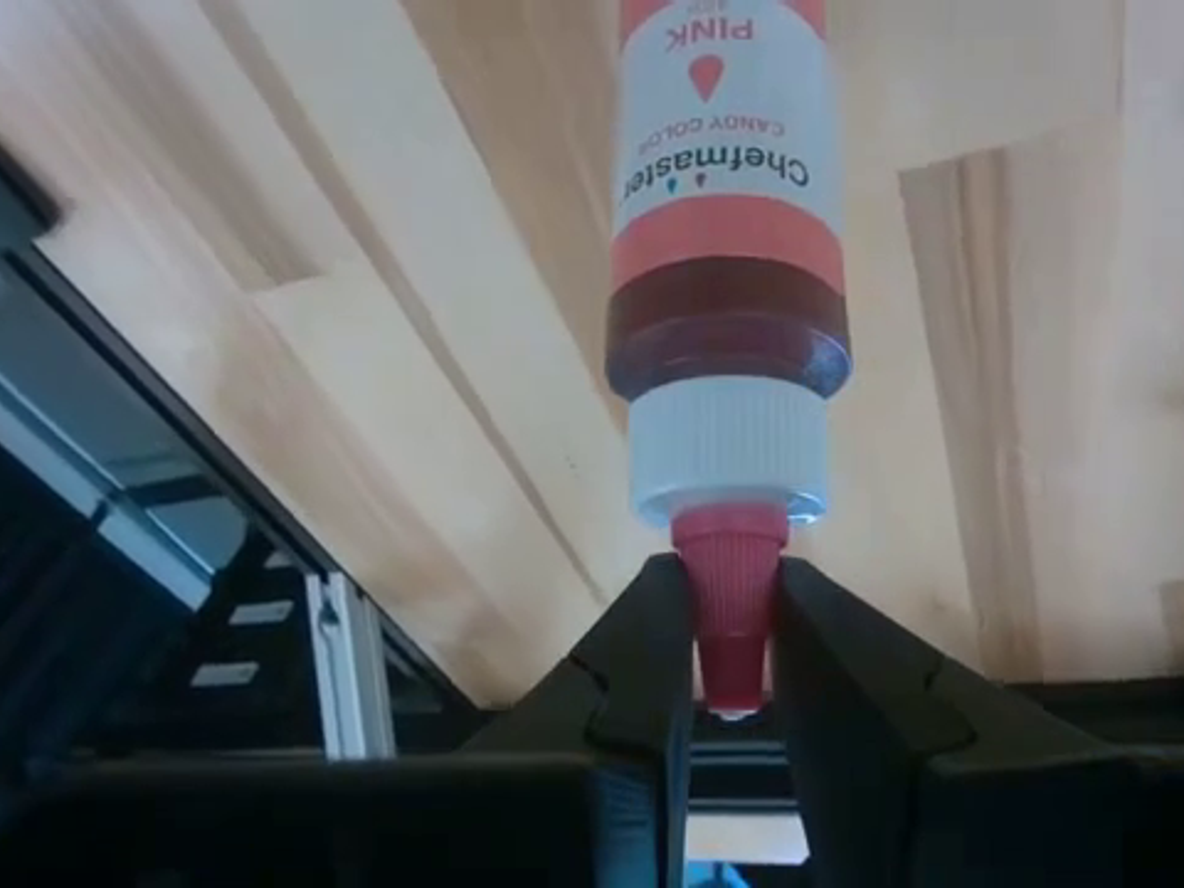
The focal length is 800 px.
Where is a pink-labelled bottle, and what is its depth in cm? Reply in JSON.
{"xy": [728, 361], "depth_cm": 10.3}
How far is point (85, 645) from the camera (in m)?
1.896
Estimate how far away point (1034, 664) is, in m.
0.292
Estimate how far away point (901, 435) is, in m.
0.226
